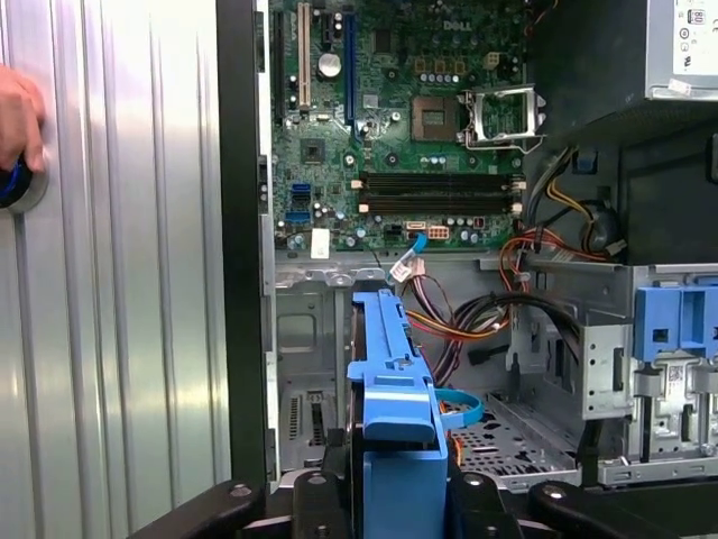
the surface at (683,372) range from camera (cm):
28.5
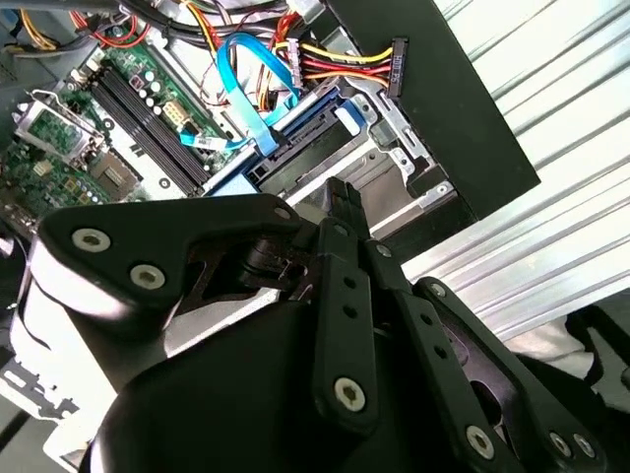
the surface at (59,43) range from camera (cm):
32.4
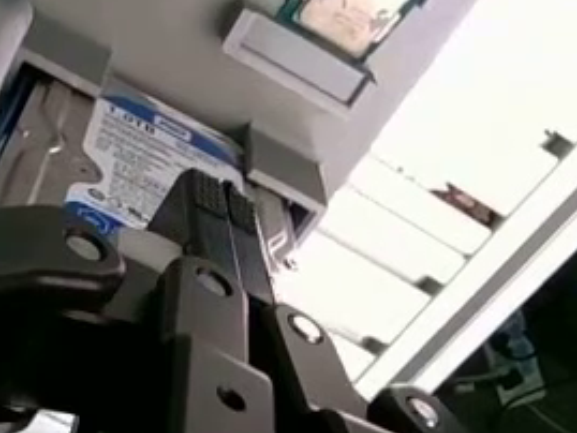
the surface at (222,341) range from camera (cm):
10.9
